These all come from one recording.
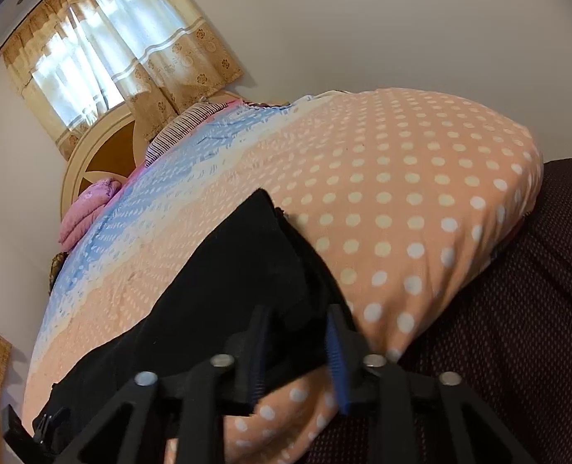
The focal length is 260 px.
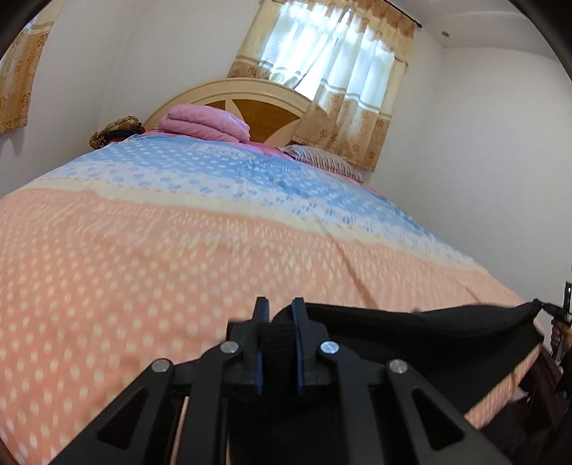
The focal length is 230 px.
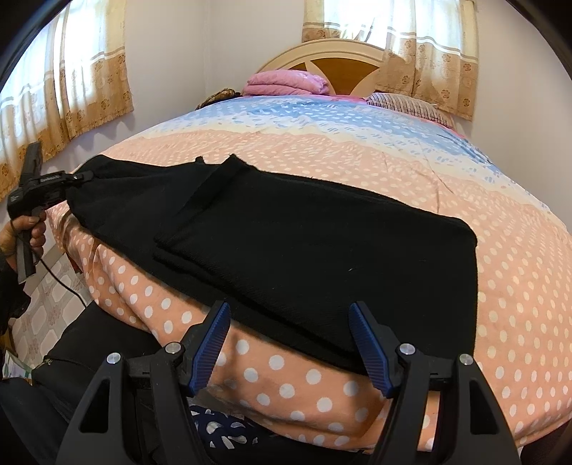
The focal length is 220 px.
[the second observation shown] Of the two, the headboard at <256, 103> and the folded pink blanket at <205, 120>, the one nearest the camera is the folded pink blanket.
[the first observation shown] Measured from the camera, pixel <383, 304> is 0.11 meters away.
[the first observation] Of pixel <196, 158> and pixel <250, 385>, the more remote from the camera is pixel <196, 158>.
